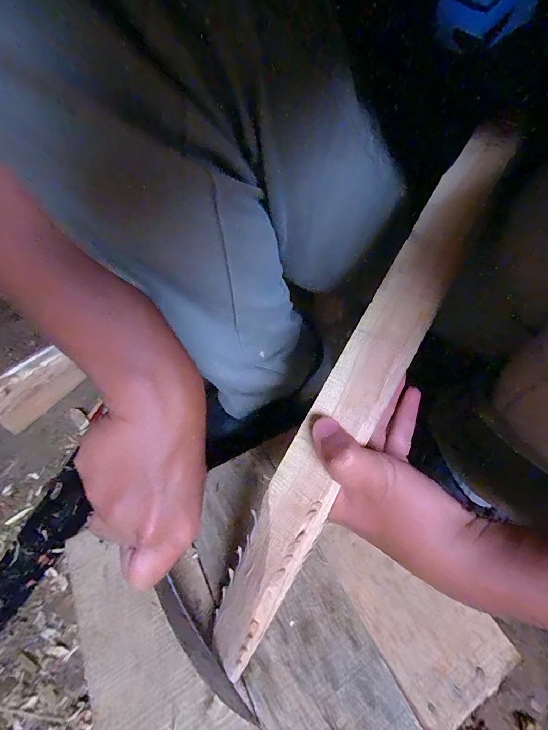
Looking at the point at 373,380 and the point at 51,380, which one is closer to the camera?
the point at 373,380

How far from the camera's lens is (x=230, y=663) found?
209 mm

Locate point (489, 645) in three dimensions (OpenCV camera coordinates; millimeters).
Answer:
(156, 203, 244)

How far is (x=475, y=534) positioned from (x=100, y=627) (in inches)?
10.18

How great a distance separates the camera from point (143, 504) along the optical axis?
7.93 inches

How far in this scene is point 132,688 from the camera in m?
0.221

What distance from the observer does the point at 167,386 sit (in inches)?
7.98

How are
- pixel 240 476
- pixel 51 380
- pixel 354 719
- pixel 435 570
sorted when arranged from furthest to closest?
1. pixel 51 380
2. pixel 240 476
3. pixel 354 719
4. pixel 435 570

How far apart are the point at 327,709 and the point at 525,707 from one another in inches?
8.60

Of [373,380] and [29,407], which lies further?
[29,407]

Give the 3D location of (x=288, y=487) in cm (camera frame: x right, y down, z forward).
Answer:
(0.9, 7.6, 21.0)

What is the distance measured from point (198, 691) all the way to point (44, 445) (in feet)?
1.214

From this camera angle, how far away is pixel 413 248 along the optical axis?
21.4cm

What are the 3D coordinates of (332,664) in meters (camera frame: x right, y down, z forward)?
(0.040, 0.207, 0.233)

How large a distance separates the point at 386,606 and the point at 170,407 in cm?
22.5

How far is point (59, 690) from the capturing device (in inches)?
11.82

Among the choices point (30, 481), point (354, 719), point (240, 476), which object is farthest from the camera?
point (30, 481)

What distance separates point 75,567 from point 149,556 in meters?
0.098

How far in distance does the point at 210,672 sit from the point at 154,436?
6.32 inches

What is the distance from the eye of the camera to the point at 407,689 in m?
0.228

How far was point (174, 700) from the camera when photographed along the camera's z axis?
218 mm

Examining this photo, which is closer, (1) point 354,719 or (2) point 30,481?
(1) point 354,719

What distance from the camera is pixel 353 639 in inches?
9.56
